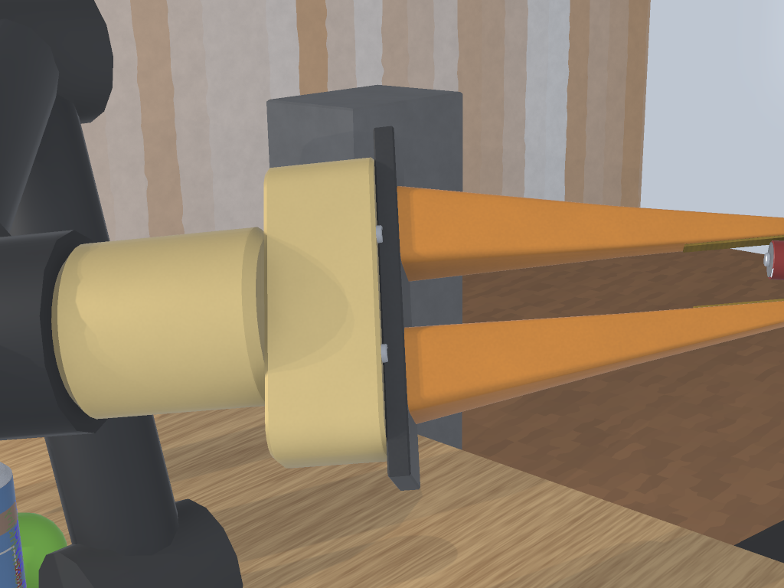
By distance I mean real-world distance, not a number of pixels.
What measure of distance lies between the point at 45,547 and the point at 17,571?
0.221 ft

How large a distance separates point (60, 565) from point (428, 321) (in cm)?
168.5

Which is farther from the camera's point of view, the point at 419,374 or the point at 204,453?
the point at 204,453

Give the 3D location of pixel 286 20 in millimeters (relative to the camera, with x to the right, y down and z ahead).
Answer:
(-406, -1056, 4313)

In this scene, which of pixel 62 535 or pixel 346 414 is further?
pixel 62 535

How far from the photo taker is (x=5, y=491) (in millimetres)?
703

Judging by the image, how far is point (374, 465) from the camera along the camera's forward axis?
3.341 feet

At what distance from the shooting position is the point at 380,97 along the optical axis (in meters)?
2.131

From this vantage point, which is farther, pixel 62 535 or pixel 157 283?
pixel 62 535

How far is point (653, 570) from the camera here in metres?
0.840

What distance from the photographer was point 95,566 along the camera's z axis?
578mm

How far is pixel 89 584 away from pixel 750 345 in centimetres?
347.2

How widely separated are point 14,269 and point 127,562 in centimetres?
32.3

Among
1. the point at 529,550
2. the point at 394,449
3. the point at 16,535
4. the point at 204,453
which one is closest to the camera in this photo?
the point at 394,449

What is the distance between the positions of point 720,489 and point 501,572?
6.807 feet

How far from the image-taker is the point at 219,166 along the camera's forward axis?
427.8 centimetres

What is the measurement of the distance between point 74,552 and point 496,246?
1.227ft

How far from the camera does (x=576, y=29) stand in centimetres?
526.4

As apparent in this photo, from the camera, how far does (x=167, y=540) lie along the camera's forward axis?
1.974 ft

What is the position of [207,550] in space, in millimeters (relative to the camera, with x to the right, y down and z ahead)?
(-101, 140, 612)

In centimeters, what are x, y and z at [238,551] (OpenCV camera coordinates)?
(-12.0, 20.2, 87.5)

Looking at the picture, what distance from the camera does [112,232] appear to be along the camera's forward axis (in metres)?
4.074

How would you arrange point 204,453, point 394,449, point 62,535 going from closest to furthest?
1. point 394,449
2. point 62,535
3. point 204,453
